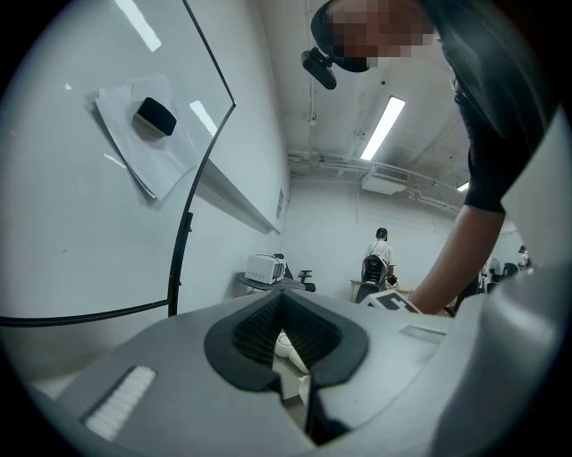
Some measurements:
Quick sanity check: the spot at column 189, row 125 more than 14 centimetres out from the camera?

Yes.

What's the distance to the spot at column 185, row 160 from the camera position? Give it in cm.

35 centimetres.

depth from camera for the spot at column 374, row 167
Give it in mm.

2492 millimetres.

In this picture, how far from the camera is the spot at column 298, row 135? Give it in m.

2.30 metres.

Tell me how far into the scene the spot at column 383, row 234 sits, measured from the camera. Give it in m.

1.69 metres.

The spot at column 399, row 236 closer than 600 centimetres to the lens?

Yes.

